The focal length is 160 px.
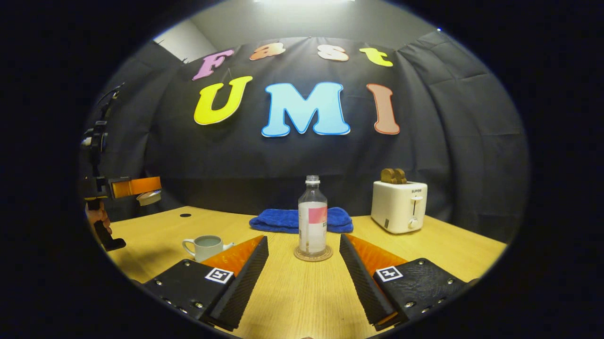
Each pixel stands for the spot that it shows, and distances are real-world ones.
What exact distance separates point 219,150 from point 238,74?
50.9 cm

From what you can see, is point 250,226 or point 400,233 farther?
point 250,226

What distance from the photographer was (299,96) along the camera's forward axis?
562 mm

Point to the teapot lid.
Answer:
(149, 197)

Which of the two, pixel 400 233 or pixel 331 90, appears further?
pixel 331 90

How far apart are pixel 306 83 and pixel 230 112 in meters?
0.380

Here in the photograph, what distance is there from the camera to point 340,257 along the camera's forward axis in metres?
0.264

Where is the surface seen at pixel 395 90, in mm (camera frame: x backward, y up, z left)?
(-554, 491, -480)

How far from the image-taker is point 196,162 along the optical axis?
58.8 cm

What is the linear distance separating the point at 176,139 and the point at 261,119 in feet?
1.775

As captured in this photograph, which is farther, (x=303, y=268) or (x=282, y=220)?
(x=282, y=220)

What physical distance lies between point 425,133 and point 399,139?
18.1 cm

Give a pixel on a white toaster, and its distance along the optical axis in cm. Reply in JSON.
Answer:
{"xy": [398, 206], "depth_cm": 32.8}

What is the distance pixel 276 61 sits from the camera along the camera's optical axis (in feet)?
1.956

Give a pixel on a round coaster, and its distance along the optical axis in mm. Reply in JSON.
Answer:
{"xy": [313, 255], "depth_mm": 266}

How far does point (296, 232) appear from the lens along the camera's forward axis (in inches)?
16.01

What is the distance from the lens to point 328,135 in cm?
55.6

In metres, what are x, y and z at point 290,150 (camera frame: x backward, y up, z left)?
(-0.556, 0.098, 0.047)

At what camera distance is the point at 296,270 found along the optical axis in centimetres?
22.4

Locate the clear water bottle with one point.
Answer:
(312, 221)

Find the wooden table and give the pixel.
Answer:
(302, 296)

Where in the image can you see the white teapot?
(205, 246)

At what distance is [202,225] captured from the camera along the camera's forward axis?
40.7 cm
